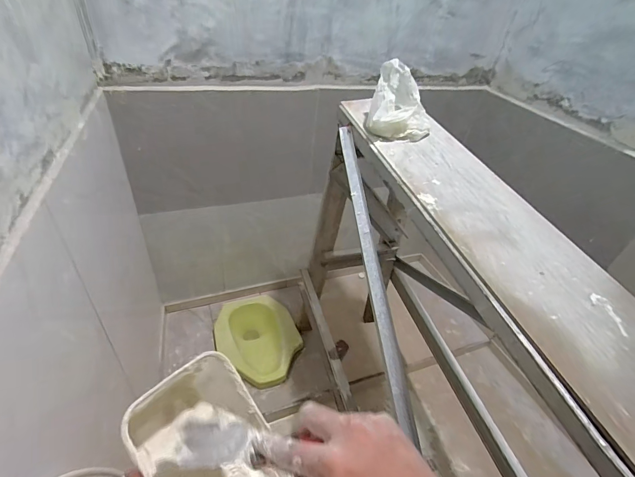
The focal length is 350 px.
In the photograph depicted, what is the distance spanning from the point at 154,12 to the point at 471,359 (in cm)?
186.0

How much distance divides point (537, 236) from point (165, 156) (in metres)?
1.172

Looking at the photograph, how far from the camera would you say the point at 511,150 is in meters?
1.590

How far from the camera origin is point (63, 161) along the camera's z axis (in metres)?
0.726

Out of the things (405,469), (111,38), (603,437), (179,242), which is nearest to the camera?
(405,469)

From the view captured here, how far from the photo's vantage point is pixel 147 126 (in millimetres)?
1179

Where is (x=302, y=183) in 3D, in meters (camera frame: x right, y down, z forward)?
(-0.063, -0.237, 1.522)

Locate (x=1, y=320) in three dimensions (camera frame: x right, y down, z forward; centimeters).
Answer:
(-42.1, 10.9, 46.8)

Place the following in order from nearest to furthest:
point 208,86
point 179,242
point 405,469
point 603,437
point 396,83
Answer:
point 405,469 < point 603,437 < point 396,83 < point 208,86 < point 179,242

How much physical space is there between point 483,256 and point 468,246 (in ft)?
0.093

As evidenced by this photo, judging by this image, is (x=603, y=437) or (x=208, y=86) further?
(x=208, y=86)

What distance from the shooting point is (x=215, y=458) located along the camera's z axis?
31.0 cm

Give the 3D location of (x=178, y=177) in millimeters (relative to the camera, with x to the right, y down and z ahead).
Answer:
(-525, -230, 1330)

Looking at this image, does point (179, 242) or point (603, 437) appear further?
point (179, 242)

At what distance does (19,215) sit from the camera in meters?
0.555

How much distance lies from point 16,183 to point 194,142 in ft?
2.526

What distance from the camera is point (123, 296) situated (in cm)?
123.5

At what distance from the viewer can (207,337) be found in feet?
5.137

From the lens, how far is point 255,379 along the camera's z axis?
1.421 meters

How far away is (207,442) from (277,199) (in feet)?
4.155

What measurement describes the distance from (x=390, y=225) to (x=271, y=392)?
81.1cm

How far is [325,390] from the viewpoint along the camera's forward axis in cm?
138.6

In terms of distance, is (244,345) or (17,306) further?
(244,345)
